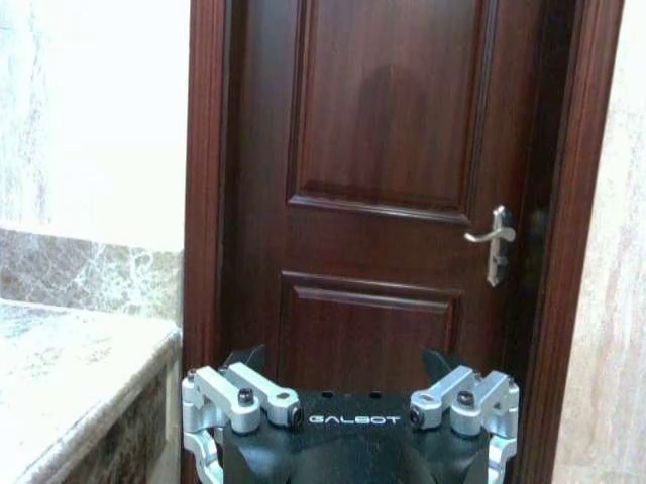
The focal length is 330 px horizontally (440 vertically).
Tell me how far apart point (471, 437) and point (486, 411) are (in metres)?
0.013

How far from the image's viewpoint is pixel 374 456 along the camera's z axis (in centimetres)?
11.1

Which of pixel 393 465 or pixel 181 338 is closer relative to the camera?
pixel 393 465

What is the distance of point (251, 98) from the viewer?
0.727 metres

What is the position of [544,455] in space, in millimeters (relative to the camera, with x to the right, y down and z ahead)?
(460, 334, 691)

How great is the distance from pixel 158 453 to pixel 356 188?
0.593 meters

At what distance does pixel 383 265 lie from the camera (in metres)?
0.768

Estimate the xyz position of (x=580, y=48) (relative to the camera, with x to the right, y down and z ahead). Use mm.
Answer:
(493, -289, 635)

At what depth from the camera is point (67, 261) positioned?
2.128 feet

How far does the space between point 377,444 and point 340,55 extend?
0.717 metres

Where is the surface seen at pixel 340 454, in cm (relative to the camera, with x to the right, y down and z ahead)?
(0.4, 5.3, 11.1)

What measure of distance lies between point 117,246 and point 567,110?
3.030 ft

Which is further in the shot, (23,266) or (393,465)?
(23,266)

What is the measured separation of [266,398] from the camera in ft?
0.427

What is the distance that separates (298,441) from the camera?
118 millimetres

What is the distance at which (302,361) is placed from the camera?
2.586 feet

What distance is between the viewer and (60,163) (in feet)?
2.135

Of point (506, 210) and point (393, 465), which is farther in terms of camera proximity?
point (506, 210)

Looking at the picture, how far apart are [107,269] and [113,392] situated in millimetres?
270

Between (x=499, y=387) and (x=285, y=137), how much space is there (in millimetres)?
667

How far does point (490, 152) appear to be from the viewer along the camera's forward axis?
752 mm
